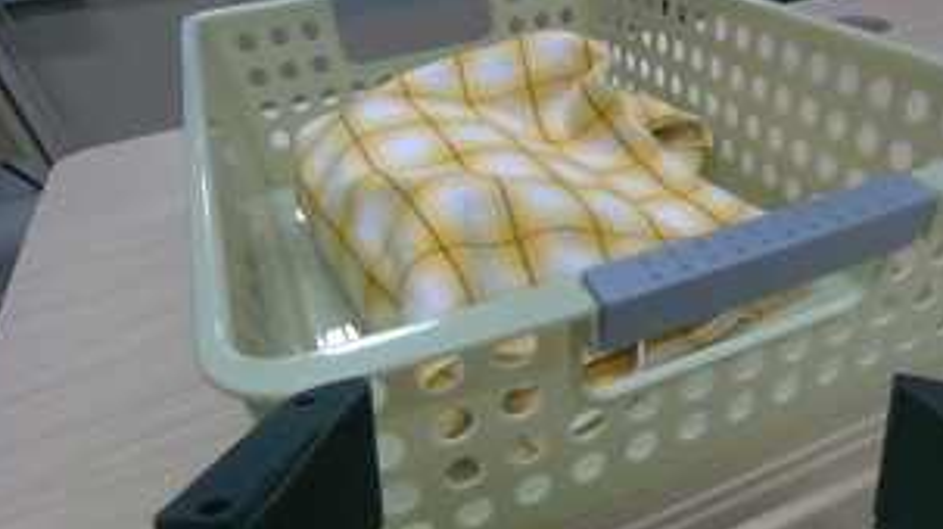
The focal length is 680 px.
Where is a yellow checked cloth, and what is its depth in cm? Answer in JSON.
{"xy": [499, 172], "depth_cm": 24.2}
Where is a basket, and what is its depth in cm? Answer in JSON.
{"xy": [844, 113], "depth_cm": 23.3}
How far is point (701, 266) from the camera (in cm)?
12.4
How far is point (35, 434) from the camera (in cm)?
22.2
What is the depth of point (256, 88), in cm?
32.6
